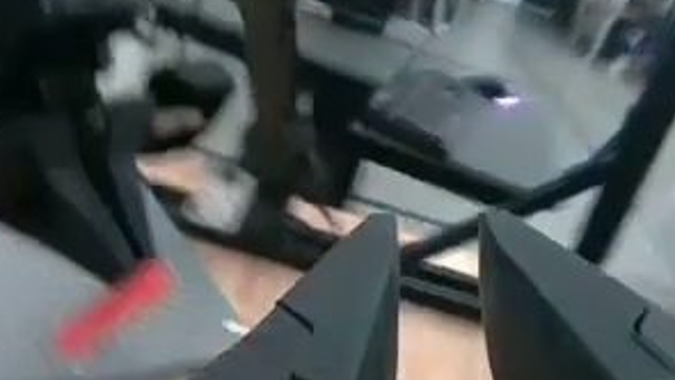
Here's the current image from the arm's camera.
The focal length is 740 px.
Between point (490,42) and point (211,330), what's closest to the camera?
Point (211,330)
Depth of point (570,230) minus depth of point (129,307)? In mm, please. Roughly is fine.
603 mm
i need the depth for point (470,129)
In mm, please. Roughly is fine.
1251 mm
